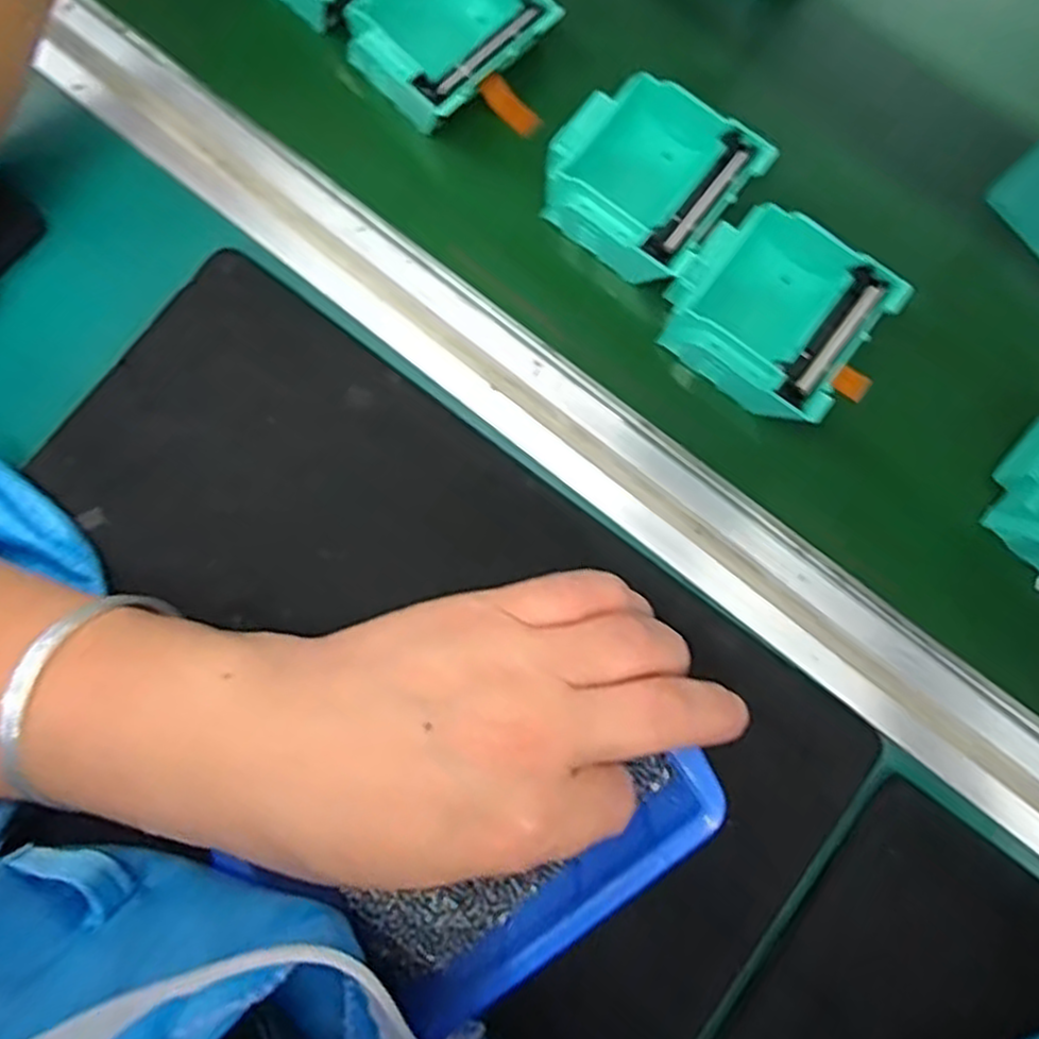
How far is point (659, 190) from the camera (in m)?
0.325
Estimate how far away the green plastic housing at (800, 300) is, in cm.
33.8
